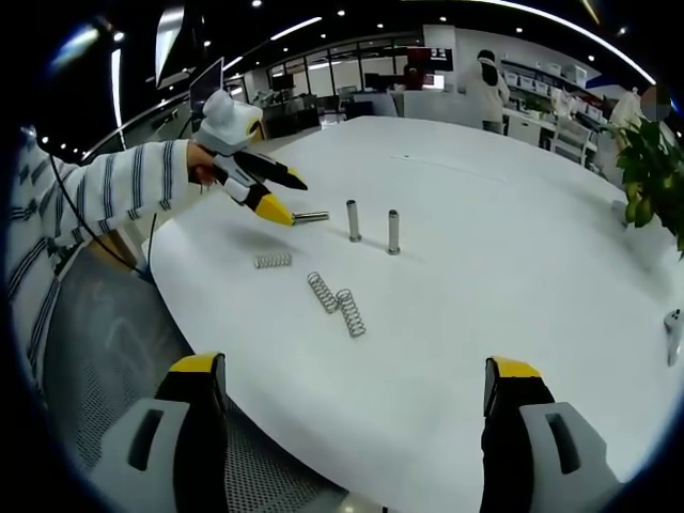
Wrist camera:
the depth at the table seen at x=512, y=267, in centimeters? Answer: 24.0 cm.
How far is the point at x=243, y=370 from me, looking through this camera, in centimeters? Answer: 19.0 cm.
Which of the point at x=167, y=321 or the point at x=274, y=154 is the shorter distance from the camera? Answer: The point at x=167, y=321.
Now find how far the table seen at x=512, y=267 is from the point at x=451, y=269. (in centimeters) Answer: 9.0 cm.
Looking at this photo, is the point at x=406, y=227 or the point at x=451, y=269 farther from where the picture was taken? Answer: The point at x=406, y=227.
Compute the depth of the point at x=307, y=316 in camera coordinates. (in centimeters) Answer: 23.1 cm.
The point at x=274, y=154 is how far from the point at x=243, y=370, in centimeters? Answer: 72.7 cm.
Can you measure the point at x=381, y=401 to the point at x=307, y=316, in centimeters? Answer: 11.5 cm.
